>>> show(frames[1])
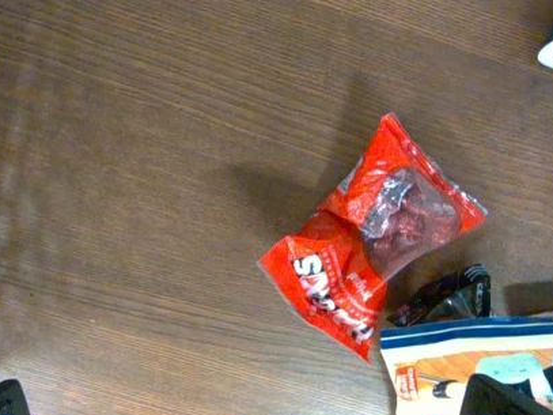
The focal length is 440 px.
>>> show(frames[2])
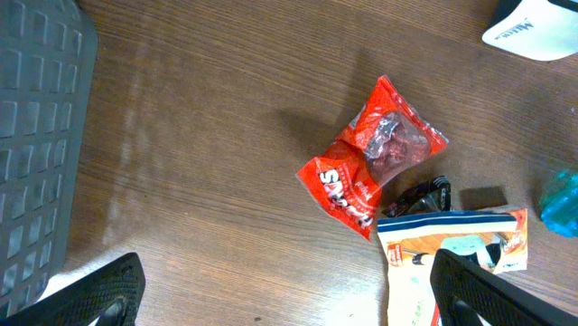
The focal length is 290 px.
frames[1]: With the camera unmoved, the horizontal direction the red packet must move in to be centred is left.
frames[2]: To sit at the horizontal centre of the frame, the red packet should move left.
